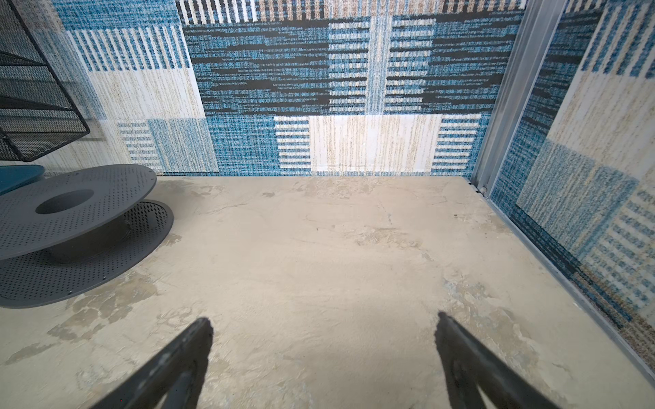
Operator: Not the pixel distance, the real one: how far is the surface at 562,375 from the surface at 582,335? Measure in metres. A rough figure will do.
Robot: ~0.05 metres.
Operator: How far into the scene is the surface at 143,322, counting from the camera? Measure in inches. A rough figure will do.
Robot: ~9 inches.
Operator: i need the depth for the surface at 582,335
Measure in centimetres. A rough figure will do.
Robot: ~21 centimetres.
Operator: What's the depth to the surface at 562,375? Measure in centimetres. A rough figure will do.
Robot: ~19 centimetres.
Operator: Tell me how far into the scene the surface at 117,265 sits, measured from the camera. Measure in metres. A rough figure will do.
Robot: ~0.29 metres.
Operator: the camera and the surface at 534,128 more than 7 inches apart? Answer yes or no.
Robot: Yes.
